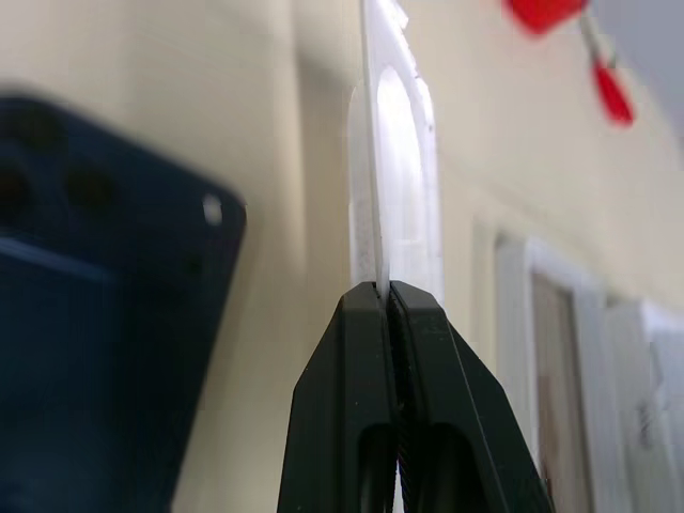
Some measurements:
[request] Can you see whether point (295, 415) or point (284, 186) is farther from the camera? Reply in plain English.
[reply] That would be point (284, 186).
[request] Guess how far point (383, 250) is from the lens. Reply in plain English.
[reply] 9.9cm from the camera.
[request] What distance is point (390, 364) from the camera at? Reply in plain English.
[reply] Close to 6.6cm.
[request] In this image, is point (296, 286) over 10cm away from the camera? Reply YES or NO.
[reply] YES
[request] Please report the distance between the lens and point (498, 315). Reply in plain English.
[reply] Its depth is about 23.2cm.
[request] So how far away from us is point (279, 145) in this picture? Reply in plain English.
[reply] The camera is 17.6cm from point (279, 145).
